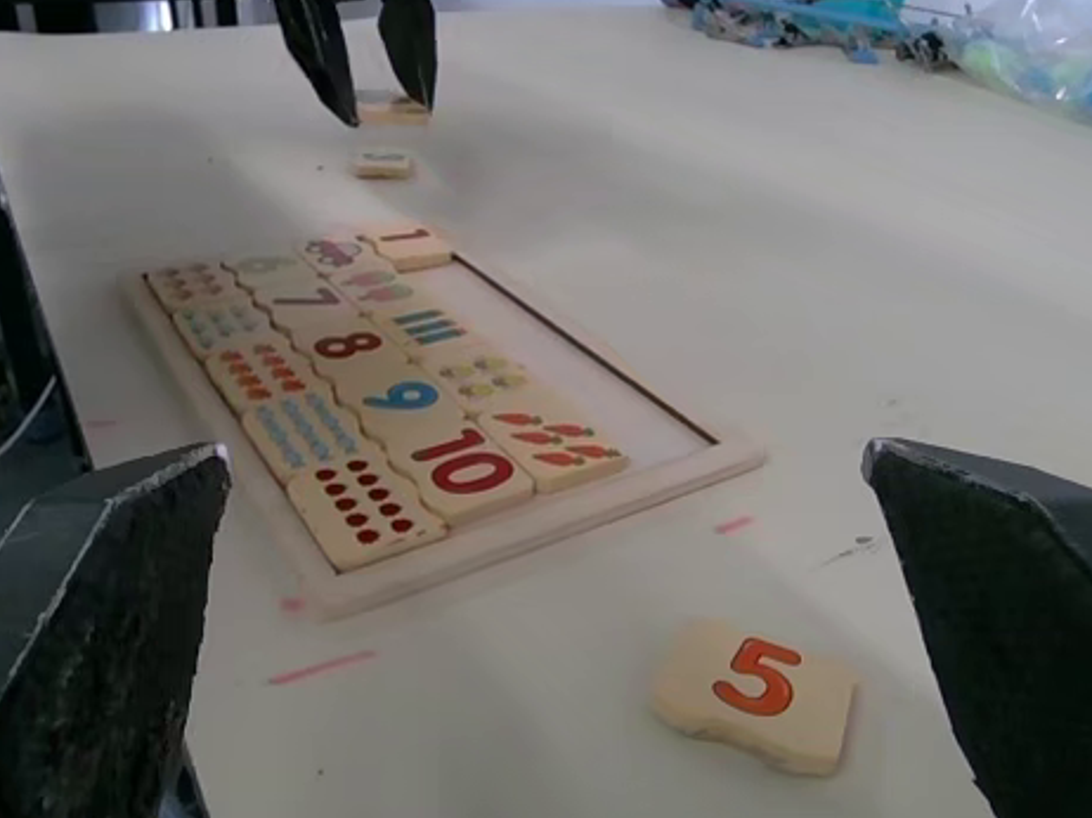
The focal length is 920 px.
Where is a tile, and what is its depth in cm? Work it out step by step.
Pixel: (762, 696)
Edge pixels: (664, 663), (844, 726)
Apparent size = √((844 - 664)² + (726 - 663)²) = 191 px
Real size ≈ 3.6 cm
Distance = focal length · real size / apparent size = 920 · 3.6 / 191 = 17.3 cm
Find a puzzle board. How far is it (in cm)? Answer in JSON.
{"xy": [663, 455], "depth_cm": 25.5}
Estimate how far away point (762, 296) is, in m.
0.344
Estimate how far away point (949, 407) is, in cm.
27.9
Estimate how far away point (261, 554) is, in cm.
21.6
